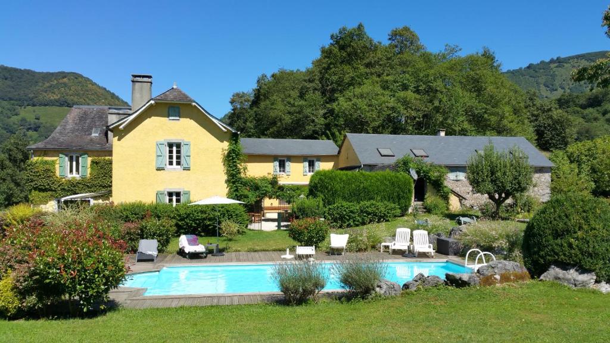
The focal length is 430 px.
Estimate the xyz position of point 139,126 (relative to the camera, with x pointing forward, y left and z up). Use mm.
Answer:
(24375, 9465, 2575)

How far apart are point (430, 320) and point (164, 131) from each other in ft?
67.6

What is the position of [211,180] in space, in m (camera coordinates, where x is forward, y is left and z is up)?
(25.36, 5.59, -0.55)

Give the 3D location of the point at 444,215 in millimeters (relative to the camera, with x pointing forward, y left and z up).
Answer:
(27156, -8873, -2793)

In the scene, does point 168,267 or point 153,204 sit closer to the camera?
point 168,267

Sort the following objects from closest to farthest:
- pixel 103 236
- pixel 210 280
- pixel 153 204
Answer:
pixel 103 236, pixel 210 280, pixel 153 204

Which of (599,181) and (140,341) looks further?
(599,181)

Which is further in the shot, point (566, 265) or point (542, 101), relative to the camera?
point (542, 101)

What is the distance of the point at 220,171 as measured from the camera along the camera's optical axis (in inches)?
1003

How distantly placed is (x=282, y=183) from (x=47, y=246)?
77.6 feet

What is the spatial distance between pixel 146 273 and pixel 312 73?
43822mm

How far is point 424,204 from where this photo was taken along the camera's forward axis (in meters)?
28.5

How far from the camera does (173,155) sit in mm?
25000

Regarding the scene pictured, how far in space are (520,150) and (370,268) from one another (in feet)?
63.0

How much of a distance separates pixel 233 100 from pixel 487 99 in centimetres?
3579

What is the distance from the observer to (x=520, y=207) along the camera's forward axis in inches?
1071

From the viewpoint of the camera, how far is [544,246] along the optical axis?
32.6ft

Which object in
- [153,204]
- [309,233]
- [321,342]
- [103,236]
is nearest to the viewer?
[321,342]

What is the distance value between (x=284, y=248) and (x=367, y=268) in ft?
29.4

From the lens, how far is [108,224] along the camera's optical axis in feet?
46.5

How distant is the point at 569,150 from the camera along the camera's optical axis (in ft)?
130

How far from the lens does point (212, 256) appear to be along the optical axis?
1670 cm

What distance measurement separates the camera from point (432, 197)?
29000 millimetres
